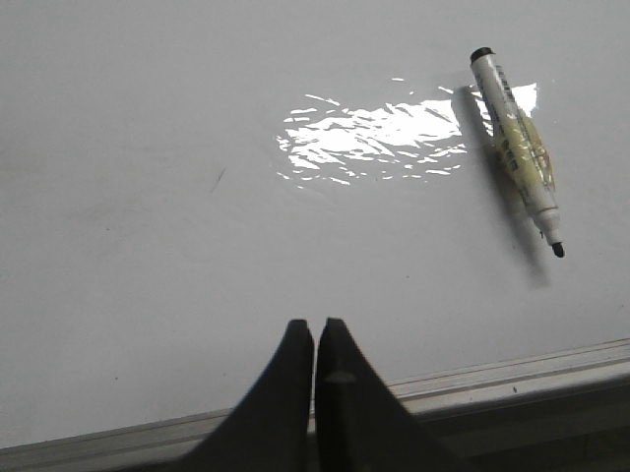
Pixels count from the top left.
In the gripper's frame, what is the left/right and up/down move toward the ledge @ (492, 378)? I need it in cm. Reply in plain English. Move the gripper 8.7 cm to the right and 8.4 cm down.
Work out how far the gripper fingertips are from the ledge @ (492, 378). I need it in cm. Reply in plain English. roughly 15.3 cm
